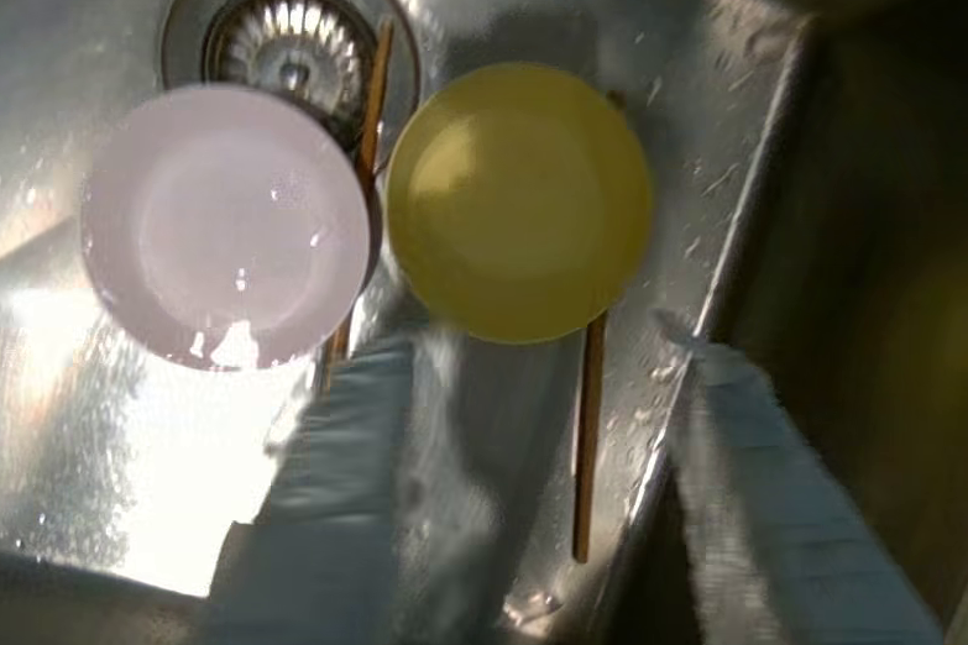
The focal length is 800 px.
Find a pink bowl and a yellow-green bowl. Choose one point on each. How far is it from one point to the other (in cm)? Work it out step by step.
Pink bowl: pixel (229, 224), depth: about 34.5 cm
Yellow-green bowl: pixel (522, 200), depth: about 35.8 cm
Difference across the image: about 12.9 cm
Depth difference = 35.8 - 34.5 = 1.3 cm
Total distance = sqrt(difference across the image^2 + depth difference^2) = sqrt(12.9^2 + 1.3^2) = 13.0 cm
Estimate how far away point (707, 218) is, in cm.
40.8
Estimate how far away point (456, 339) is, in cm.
40.5
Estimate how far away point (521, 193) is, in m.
0.36
